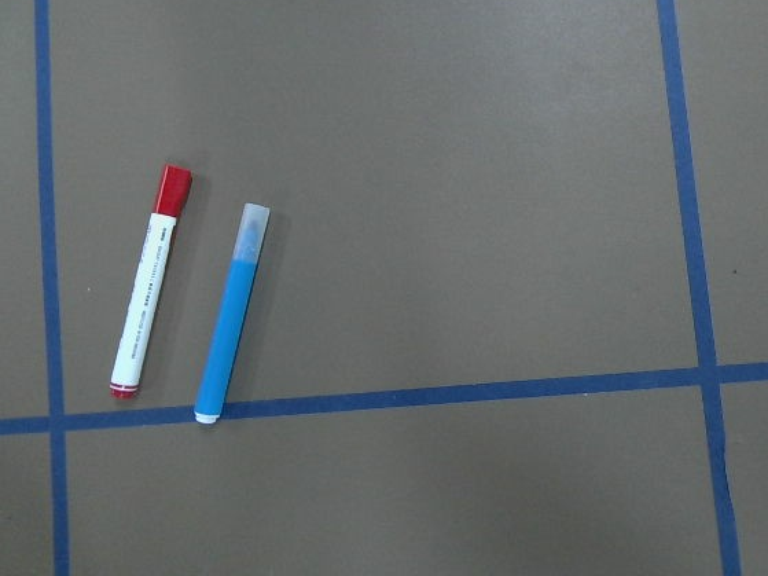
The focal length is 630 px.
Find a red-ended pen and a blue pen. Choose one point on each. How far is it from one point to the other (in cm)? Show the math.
Red-ended pen: pixel (173, 190), depth ~ 39.0 cm
Blue pen: pixel (253, 226), depth ~ 38.3 cm
Difference across the image ~ 5.6 cm
Depth difference = 39.0 - 38.3 = 0.7 cm
Straight-line distance = sqrt(difference across the image**2 + depth difference**2) = sqrt(5.6**2 + 0.7**2) = 5.6 cm
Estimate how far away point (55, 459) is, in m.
0.39
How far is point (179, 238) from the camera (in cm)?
39.8
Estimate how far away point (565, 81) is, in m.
0.38
